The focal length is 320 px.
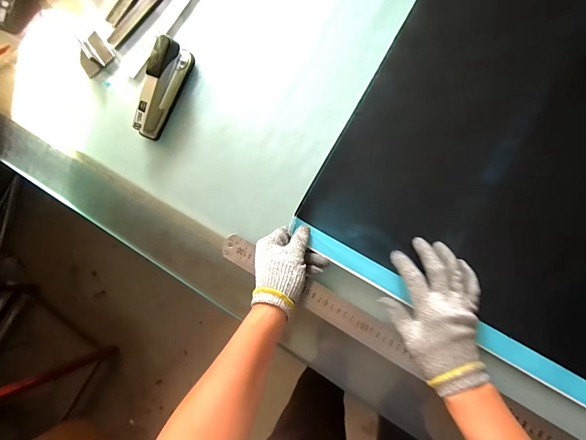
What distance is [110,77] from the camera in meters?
0.54

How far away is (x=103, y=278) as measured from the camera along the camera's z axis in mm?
1365

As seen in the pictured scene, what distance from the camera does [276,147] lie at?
1.592 feet

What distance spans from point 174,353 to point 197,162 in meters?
1.00

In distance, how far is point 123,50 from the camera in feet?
1.81

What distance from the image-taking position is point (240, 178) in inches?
19.11

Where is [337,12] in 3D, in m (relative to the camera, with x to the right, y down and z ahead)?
(0.072, -0.334, 0.514)

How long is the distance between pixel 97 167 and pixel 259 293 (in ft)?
1.19

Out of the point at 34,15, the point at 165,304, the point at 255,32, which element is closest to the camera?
the point at 255,32

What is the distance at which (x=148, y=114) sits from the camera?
0.49m

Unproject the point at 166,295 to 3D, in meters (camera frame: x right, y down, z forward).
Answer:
(-0.491, 0.294, 1.241)

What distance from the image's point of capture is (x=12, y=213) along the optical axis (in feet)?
4.51

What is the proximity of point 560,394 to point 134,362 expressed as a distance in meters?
1.34

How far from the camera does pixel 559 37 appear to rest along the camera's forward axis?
1.503 ft

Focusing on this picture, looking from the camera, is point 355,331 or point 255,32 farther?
point 255,32

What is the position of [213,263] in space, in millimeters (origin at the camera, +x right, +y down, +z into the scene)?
(-118, 64, 472)

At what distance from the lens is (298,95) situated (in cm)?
49.9

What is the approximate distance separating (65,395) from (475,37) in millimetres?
1718

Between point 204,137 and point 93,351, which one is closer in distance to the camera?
point 204,137

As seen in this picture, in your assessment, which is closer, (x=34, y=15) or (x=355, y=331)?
(x=355, y=331)

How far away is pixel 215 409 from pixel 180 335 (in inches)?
40.88

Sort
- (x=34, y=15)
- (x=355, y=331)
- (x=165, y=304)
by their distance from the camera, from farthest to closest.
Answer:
1. (x=165, y=304)
2. (x=34, y=15)
3. (x=355, y=331)

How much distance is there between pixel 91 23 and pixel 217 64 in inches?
9.32
